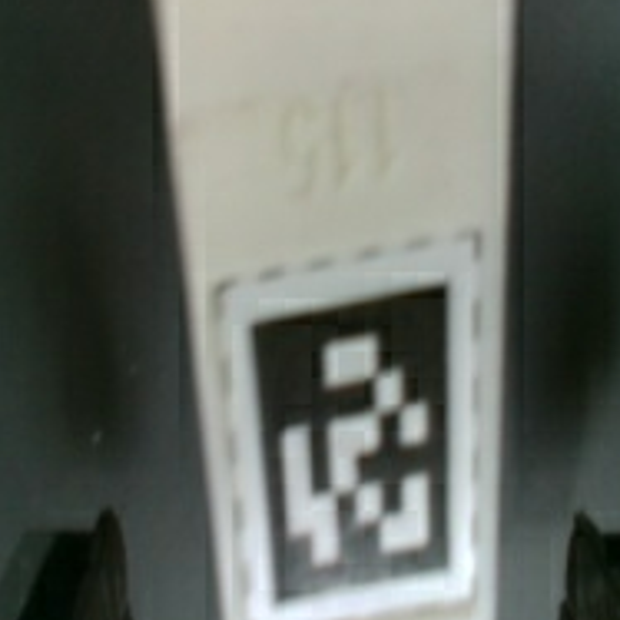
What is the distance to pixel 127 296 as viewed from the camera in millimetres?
91

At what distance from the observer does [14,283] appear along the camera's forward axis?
0.292ft

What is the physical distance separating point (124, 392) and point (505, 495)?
0.073 m

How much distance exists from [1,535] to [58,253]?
36 mm

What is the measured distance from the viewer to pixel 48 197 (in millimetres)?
86

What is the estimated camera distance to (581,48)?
83 mm

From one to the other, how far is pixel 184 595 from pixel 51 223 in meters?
0.047

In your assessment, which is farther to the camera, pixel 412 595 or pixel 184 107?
pixel 412 595

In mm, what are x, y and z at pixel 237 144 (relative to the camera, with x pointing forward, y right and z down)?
(81, -11, -14)

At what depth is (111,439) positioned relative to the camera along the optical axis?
0.098 m

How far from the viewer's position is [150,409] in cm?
9.7

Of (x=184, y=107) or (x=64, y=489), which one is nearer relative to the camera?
(x=184, y=107)

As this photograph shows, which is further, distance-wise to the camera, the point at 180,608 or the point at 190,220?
the point at 180,608

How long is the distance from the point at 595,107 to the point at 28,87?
0.295 feet

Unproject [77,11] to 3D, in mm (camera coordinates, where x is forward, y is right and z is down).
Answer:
(78, -34, -25)

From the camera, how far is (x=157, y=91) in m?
0.083

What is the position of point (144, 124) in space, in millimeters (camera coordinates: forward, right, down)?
(84, -26, -17)

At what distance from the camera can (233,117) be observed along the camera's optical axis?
3.15 inches

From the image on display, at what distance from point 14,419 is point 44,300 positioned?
0.015 m

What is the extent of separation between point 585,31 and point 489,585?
5.9 cm

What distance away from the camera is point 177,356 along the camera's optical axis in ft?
0.309
